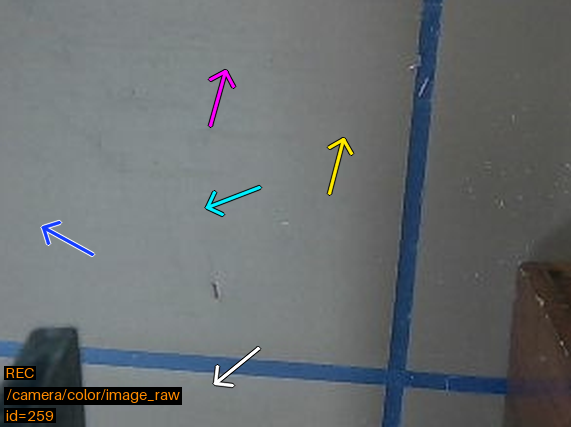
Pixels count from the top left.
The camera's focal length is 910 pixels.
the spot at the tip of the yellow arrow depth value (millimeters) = 471
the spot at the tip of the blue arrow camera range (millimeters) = 494
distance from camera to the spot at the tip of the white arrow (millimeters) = 519
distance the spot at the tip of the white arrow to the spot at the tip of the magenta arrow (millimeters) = 176
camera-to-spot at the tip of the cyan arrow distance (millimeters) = 487
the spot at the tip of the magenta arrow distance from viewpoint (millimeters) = 463
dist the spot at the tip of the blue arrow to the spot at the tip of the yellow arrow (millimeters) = 168
